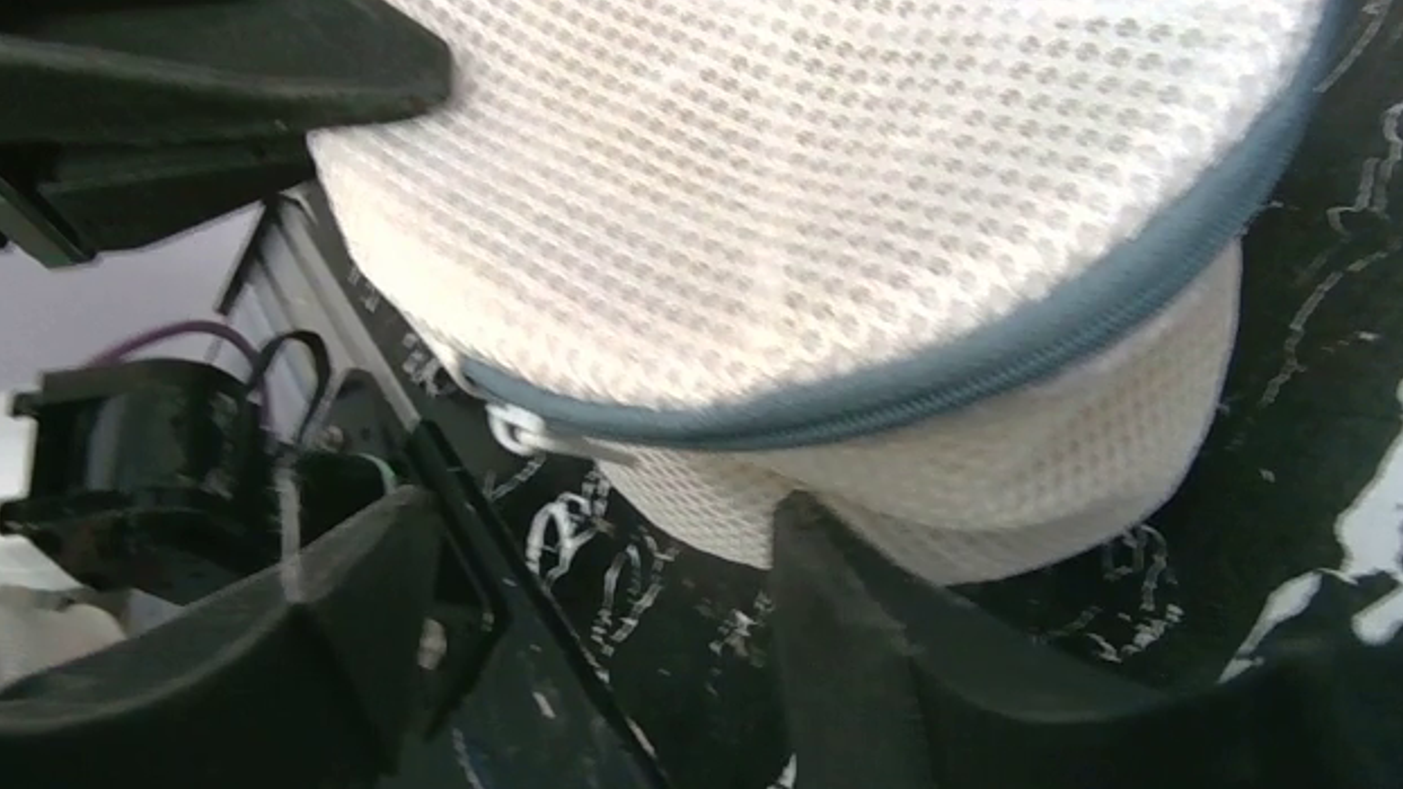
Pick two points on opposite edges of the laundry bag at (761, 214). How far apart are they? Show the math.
Physical size ≈ 12.6 cm
Opposite edges: (334, 214), (1250, 214)
Size in the image = 1250 - 334 = 916 px
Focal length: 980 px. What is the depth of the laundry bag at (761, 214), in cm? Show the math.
Depth = focal length · physical size / size in the image = 980 · 12.6 / 916 = 13.5 cm
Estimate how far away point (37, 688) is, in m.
0.07
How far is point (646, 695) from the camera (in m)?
0.32
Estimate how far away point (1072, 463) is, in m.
0.15
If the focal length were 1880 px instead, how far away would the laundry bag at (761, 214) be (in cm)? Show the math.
Depth = focal length · physical size / size in the image = 1880 · 12.6 / 916 = 25.9 cm
